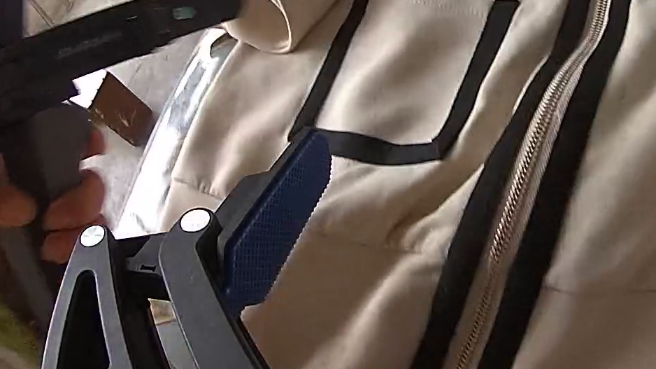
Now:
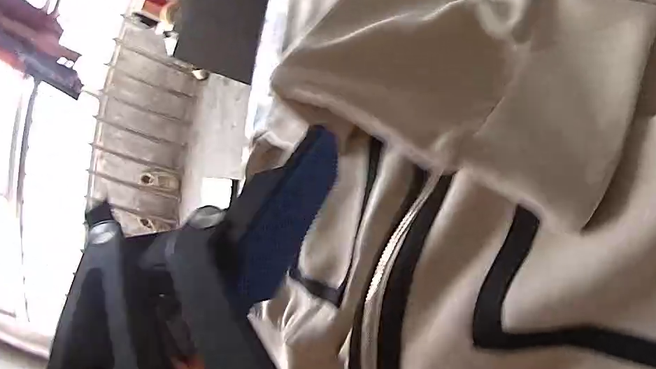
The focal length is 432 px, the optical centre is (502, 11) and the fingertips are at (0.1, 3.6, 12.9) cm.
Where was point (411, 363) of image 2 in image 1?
[580, 212]
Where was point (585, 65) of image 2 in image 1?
out of view
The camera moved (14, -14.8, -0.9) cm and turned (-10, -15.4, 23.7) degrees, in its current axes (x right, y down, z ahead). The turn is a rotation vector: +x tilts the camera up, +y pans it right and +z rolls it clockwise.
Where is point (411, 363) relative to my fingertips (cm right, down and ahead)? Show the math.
In image 1: (580, 212)
Lens distortion: too large to triangulate
Estimated depth ≈ 16.4 cm
Right of the camera ≈ -4.7 cm
Down from the camera ≈ 18.2 cm
From the fingertips = (right, down, depth) − fingertips = (-4.7, 18.2, 16.4) − (0.1, 3.6, 12.9) = (-4.8, 14.6, 3.5) cm
Between the fingers? no
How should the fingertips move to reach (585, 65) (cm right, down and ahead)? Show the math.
In image 1: out of view, so can't triangulate
Estimated depth ≈ 19.0 cm
Right of the camera = (x − centre x) × depth / focal length = (585 − 502) × 19.0 / 432 = 3.7 cm
Down from the camera = (y − centre y) × depth / focal length = (65 − 11) × 19.0 / 432 = 2.4 cm
From the fingertips = (right, down, depth) − fingertips = (3.7, 2.4, 19.0) − (0.1, 3.6, 12.9) = (3.6, -1.2, 6.1) cm
Between the fingers? no
